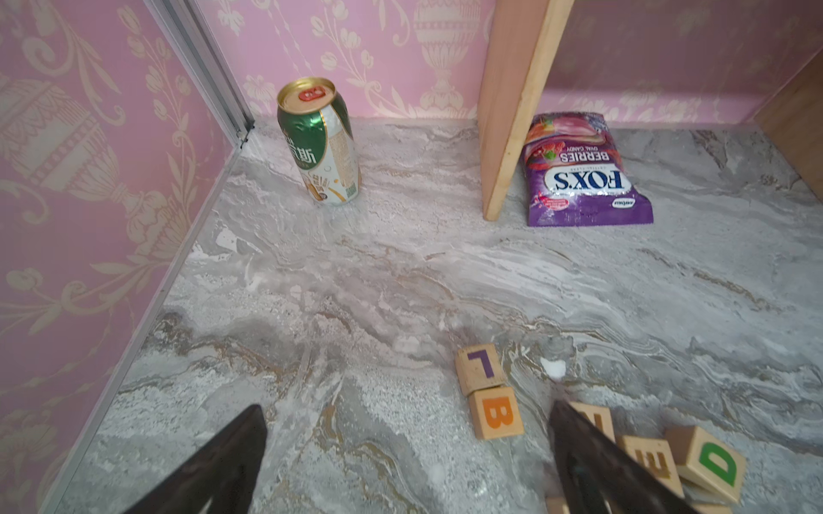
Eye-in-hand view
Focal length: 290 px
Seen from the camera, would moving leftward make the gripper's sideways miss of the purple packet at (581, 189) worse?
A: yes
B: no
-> A
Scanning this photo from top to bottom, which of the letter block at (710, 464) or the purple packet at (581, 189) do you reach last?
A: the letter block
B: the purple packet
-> A
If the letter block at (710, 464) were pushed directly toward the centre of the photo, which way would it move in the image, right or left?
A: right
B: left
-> B
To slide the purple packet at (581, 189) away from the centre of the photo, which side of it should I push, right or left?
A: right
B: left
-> B
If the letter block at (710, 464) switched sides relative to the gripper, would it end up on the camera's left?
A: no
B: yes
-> B
